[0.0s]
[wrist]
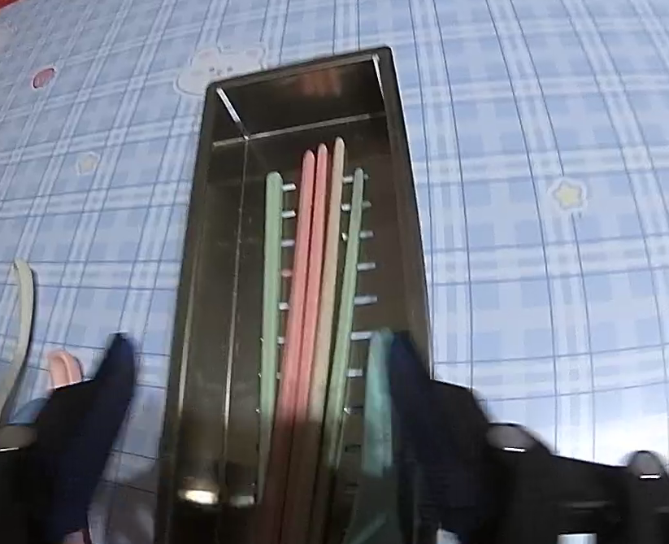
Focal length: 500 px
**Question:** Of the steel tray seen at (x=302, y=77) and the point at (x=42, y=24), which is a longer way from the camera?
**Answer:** I think the point at (x=42, y=24).

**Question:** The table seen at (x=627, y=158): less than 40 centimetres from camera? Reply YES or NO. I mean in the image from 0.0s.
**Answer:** YES

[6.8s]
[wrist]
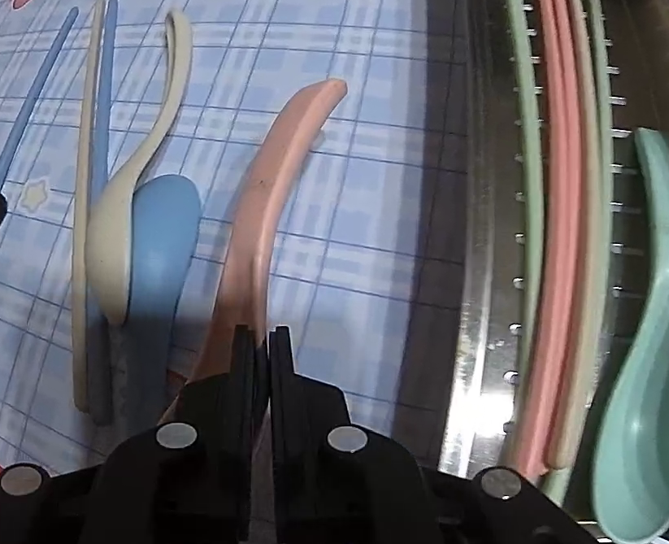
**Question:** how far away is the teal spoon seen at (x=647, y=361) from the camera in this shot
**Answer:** Its depth is about 13.9 centimetres.

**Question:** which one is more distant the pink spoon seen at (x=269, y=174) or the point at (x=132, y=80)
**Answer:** I'd go with the point at (x=132, y=80).

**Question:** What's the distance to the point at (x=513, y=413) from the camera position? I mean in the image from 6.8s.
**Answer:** Its depth is about 15.1 centimetres.

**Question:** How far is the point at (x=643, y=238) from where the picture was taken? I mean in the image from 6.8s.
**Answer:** Somewhere near 16.1 centimetres.

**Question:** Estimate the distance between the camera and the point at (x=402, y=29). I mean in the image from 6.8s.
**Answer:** Estimated at 20.0 centimetres.

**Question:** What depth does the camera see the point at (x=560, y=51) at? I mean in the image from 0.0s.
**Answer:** The point at (x=560, y=51) sits about 24.8 centimetres away.

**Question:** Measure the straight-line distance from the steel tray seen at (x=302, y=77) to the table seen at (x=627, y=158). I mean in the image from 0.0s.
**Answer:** They're about 17.0 centimetres apart.

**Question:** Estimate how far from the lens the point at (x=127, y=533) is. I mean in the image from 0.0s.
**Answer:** 19.2 centimetres or so.

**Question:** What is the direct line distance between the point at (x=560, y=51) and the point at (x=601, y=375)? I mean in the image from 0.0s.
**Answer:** They're about 18.0 centimetres apart.

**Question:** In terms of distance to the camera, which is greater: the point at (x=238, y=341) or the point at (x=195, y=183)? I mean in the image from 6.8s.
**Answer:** Farther: the point at (x=195, y=183)

